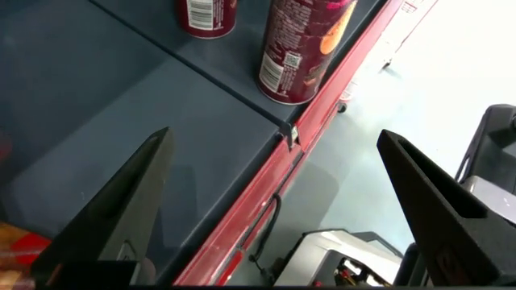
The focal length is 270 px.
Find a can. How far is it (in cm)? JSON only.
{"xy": [307, 22], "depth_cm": 18.5}
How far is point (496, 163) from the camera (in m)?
0.449
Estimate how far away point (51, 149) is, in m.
0.214
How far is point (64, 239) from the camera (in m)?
0.071
